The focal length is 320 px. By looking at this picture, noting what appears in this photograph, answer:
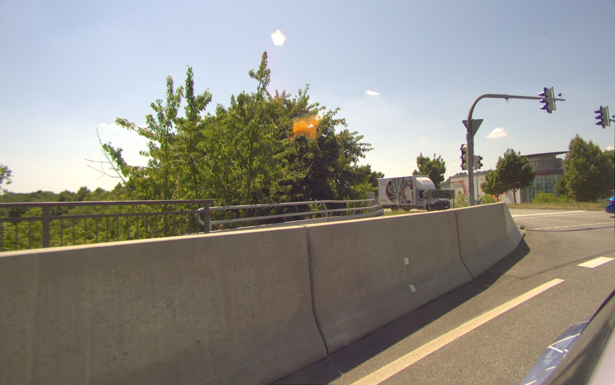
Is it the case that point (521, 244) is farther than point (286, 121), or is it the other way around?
point (286, 121)

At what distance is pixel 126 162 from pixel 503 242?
9.00 meters

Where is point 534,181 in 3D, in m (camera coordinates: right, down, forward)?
(33.67, -1.07, 46.29)

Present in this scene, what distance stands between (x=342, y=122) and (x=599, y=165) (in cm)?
3962

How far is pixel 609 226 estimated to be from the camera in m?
12.5

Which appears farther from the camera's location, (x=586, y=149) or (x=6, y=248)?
(x=586, y=149)

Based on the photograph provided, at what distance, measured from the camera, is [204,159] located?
9.18 m

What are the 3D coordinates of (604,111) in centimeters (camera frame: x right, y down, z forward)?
(1916, -471, 2019)

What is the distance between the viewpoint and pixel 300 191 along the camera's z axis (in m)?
13.8

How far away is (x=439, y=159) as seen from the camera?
50974 mm

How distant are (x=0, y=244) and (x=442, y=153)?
5362 centimetres

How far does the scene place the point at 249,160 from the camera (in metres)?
8.35

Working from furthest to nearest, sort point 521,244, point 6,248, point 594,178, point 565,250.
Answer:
point 594,178, point 521,244, point 565,250, point 6,248

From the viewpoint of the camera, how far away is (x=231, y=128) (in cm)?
880

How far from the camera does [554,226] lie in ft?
41.2

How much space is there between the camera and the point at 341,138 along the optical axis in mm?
14516

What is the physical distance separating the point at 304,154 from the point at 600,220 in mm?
14031

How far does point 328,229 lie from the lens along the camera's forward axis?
8.75 m

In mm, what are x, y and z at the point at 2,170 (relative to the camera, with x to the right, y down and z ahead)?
(-5485, -323, 5797)

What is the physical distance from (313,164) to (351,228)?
3657 mm

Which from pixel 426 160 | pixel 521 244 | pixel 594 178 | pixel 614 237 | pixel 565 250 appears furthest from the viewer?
pixel 426 160

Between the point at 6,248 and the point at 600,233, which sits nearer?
the point at 6,248

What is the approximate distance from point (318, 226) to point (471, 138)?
30.6 feet
